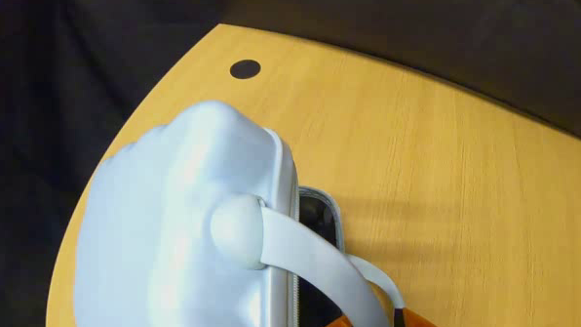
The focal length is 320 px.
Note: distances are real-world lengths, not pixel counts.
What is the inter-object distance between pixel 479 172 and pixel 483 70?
8.57 inches

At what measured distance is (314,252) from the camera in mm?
107

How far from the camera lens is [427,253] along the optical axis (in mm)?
363

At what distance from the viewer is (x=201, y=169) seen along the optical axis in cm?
12.7

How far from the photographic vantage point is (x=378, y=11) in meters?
0.441

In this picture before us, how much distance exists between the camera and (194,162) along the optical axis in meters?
0.128

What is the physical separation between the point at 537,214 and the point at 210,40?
0.707m

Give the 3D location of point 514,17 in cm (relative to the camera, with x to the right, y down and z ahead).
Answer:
(31.7, -27.5, 34.2)

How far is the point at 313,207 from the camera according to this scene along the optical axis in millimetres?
343

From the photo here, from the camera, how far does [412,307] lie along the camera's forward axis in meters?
0.322

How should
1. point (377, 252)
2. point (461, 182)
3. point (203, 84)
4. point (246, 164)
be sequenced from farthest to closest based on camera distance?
point (203, 84) > point (461, 182) > point (377, 252) > point (246, 164)

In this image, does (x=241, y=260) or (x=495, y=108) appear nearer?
(x=241, y=260)

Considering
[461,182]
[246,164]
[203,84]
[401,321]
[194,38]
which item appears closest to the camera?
[401,321]

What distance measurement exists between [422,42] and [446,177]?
26.8 centimetres

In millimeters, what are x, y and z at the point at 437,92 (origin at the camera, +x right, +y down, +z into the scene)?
(265, -158, 524)

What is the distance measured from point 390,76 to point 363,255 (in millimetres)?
370

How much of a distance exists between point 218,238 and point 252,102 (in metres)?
0.401

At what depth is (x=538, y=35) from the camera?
34.7 cm

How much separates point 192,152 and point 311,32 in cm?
49.2

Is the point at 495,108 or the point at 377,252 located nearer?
the point at 377,252

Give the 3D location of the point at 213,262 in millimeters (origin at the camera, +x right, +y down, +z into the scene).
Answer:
(-32, 41, 112)

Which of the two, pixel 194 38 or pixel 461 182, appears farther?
pixel 194 38

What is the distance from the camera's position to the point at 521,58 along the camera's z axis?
40.0 centimetres
